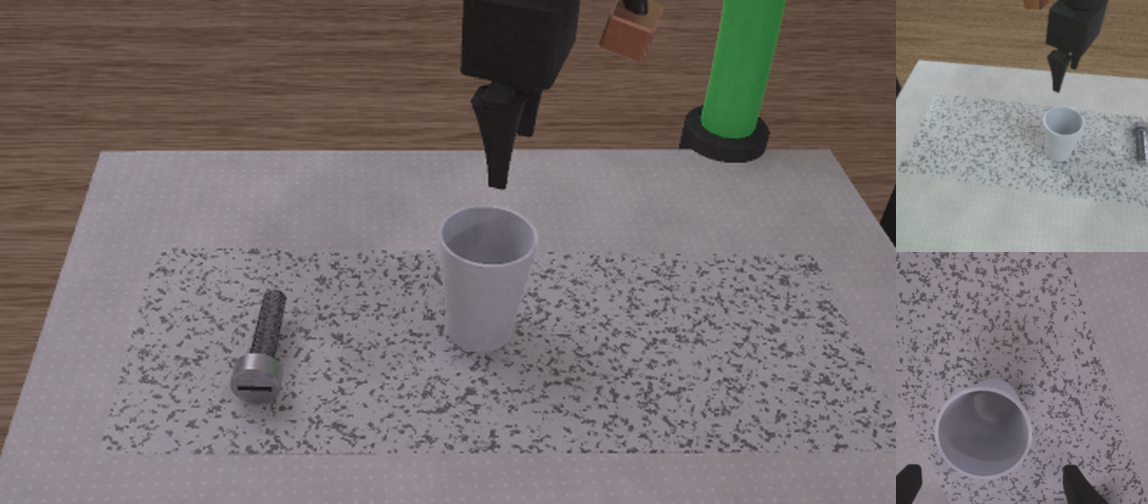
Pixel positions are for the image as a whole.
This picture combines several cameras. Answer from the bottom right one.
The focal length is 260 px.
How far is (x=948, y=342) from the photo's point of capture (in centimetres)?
28.9

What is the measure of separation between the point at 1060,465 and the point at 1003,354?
0.154 m

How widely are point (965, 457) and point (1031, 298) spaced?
0.583ft

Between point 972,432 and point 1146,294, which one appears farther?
point 1146,294

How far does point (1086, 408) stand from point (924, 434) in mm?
197

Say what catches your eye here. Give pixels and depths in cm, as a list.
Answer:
- cup (984, 430): 27.8 cm

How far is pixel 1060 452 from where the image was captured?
1.032 feet

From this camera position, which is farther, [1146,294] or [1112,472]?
[1112,472]

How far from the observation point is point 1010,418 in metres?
0.293

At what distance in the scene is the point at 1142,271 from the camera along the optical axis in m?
0.280

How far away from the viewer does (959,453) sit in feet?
0.733

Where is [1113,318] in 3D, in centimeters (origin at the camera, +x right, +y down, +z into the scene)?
(10.1, -6.6, 28.8)

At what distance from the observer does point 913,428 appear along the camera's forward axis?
0.306m

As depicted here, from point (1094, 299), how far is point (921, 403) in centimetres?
23.0

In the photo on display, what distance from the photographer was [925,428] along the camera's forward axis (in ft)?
1.004

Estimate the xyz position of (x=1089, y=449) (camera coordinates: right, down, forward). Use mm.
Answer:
(82, 87, 315)

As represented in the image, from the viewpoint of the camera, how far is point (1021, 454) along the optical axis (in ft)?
0.686

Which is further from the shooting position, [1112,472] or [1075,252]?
[1112,472]
